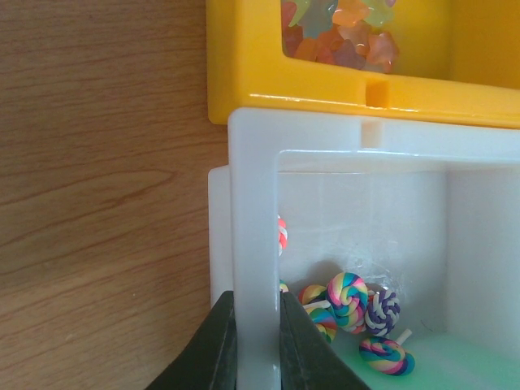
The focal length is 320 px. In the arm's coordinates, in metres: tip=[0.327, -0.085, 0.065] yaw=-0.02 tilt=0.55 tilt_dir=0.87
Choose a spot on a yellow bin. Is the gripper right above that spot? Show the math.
Yellow bin: pixel (456, 75)
Spot straight below the gripper: (259, 311)
Gap right in the image ≈ 0.138 m
Gap up in the image ≈ 0.104 m
Image right, in the arm's axes = (cos(yaw), sin(yaw)) = (cos(-0.02), sin(-0.02)) = (1.000, -0.020)
Image up, in the arm's axes = (-sin(yaw), cos(yaw)) = (0.020, 1.000)
Move = gap right × image right + gap up × image up = 0.138 × (1.000, -0.020) + 0.104 × (0.020, 1.000) = (0.140, 0.101) m
Goal = tip + move = (0.327, -0.085) + (0.140, 0.101) = (0.467, 0.016) m
Distance to move = √(0.140² + 0.101²) = 0.173 m
Lined up (within 0.02 m)? 0.173 ≥ 0.02, so no
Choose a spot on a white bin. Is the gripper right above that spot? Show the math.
White bin: pixel (407, 205)
Spot straight below the gripper: (259, 311)
Gap right in the image ≈ 0.109 m
Gap up in the image ≈ 0.028 m
Image right, in the arm's axes = (cos(yaw), sin(yaw)) = (cos(-0.02), sin(-0.02)) = (1.000, -0.020)
Image up, in the arm's axes = (-sin(yaw), cos(yaw)) = (0.020, 1.000)
Move = gap right × image right + gap up × image up = 0.109 × (1.000, -0.020) + 0.028 × (0.020, 1.000) = (0.110, 0.026) m
Goal = tip + move = (0.327, -0.085) + (0.110, 0.026) = (0.437, -0.059) m
Distance to move = √(0.110² + 0.026²) = 0.113 m
Lined up (within 0.02 m)? 0.113 ≥ 0.02, so no
